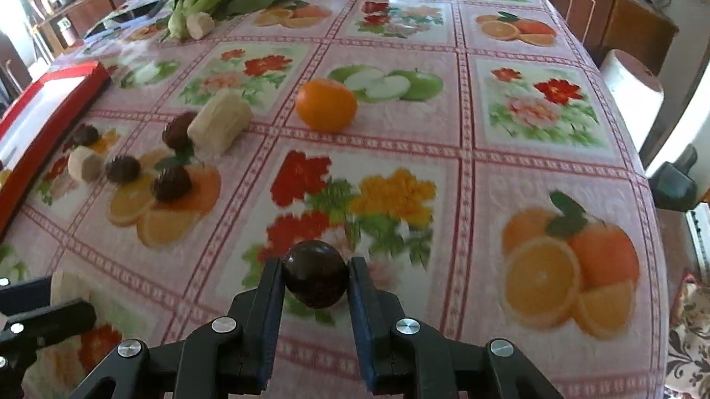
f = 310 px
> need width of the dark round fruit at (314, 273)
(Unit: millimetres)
About 27 millimetres.
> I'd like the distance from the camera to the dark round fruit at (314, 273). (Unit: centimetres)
About 10.9 centimetres.
